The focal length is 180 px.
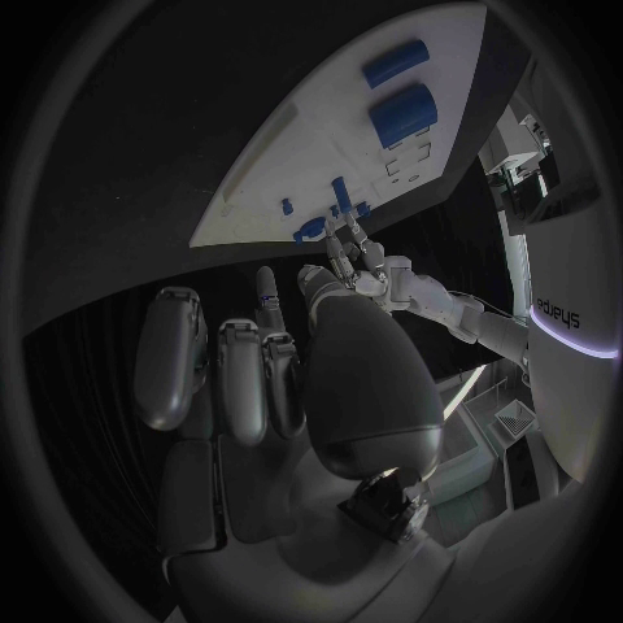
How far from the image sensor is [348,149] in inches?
6.61

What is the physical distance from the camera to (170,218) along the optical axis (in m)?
0.154

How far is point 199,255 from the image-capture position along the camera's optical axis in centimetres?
26.7

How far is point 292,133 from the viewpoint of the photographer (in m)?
0.110

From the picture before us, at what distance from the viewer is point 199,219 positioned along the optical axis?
187mm

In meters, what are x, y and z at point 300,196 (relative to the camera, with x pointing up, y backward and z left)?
(0.121, -0.212, 0.009)

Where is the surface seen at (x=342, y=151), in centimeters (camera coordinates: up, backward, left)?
(14.9, -16.8, -4.0)

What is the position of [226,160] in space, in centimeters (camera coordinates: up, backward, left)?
(11.3, -13.0, 7.6)

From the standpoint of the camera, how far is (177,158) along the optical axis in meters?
0.099

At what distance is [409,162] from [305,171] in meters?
0.155

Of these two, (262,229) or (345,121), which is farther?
(262,229)

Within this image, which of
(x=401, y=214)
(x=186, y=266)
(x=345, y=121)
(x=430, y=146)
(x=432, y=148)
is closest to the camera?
(x=345, y=121)

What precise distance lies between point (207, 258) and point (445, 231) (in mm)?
1531

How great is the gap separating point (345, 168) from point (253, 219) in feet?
0.477

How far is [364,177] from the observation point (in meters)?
0.238

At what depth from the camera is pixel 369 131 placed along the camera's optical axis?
0.473ft

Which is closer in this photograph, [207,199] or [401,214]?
[207,199]

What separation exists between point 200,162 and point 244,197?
55 millimetres

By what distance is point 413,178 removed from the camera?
272mm

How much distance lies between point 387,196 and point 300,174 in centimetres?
27.8

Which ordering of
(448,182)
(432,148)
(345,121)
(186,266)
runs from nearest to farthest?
(345,121), (432,148), (186,266), (448,182)

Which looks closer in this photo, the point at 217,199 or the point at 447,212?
the point at 217,199

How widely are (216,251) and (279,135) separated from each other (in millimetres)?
236
